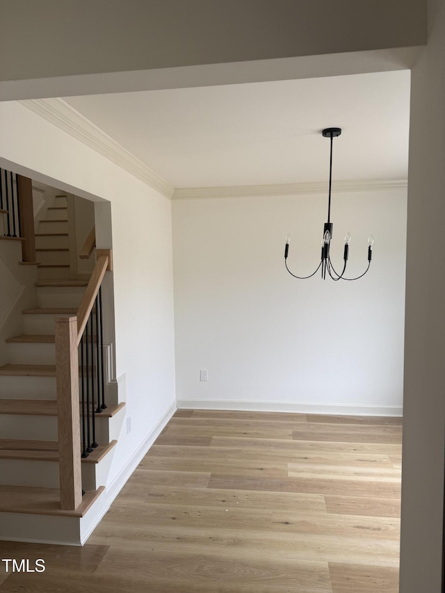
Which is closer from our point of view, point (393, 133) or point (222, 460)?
point (393, 133)

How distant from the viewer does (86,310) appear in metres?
2.49

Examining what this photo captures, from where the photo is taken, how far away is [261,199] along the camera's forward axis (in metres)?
4.25

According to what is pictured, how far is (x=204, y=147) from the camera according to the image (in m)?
2.83

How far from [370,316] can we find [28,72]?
12.4 ft

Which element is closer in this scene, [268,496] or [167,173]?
[268,496]

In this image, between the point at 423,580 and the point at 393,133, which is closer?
the point at 423,580

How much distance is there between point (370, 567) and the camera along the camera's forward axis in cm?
214

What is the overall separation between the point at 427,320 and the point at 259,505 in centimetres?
212

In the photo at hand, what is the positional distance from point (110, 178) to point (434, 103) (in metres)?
2.27

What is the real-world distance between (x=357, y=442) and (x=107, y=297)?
256cm

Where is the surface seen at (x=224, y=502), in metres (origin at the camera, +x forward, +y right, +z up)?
(2.74, 0.02, -1.40)

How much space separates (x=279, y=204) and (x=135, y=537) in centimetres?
322

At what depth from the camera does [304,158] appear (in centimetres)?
316

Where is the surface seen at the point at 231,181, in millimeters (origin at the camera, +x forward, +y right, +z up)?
(3973, 86, 1138)

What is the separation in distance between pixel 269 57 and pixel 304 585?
91.2 inches

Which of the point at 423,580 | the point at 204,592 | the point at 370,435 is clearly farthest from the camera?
the point at 370,435

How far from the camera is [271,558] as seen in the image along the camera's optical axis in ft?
7.25

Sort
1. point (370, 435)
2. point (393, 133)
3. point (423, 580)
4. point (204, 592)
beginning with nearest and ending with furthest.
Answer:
point (423, 580), point (204, 592), point (393, 133), point (370, 435)

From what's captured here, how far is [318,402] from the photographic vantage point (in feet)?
14.3

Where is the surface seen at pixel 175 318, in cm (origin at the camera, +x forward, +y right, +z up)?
(451, -53, -24)

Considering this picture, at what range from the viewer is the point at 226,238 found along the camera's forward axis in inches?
171

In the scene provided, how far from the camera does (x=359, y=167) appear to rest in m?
3.55
